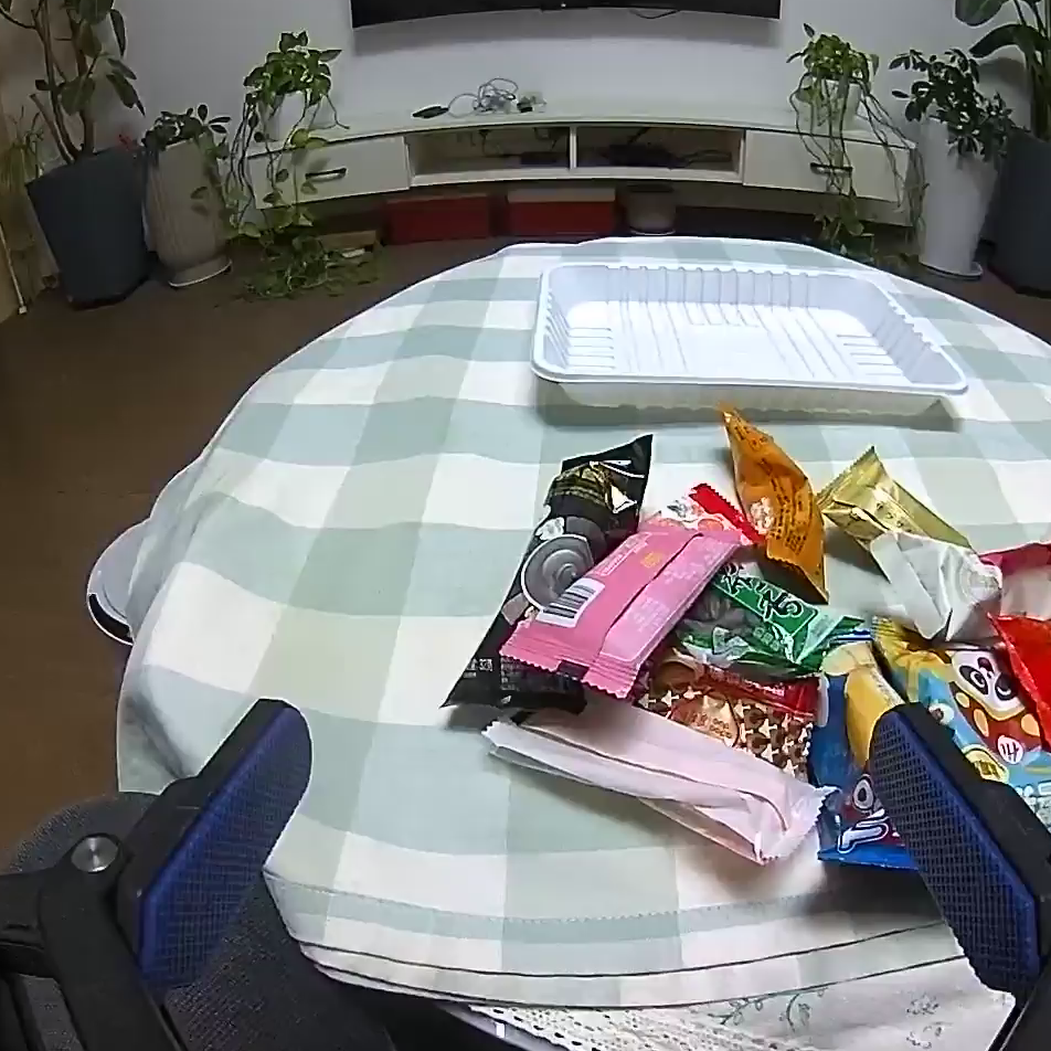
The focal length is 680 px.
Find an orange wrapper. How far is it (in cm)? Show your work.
Location: (777, 497)
Edges: (747, 516), (812, 488)
Span in pixels = √((812 - 747)² + (516 - 488)²) = 71 px
Physical span ≈ 3.7 cm
Depth = focal length × physical span / span in pixels = 680 × 3.7 / 71 = 35.4 cm
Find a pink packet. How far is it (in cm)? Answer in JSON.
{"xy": [569, 632], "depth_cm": 23.4}
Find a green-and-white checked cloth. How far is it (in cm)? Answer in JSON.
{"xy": [330, 561], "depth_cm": 33.4}
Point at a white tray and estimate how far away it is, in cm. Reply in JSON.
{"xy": [760, 337], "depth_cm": 53.5}
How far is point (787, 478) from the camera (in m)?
0.35
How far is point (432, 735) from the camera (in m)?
0.26
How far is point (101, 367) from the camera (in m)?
1.75
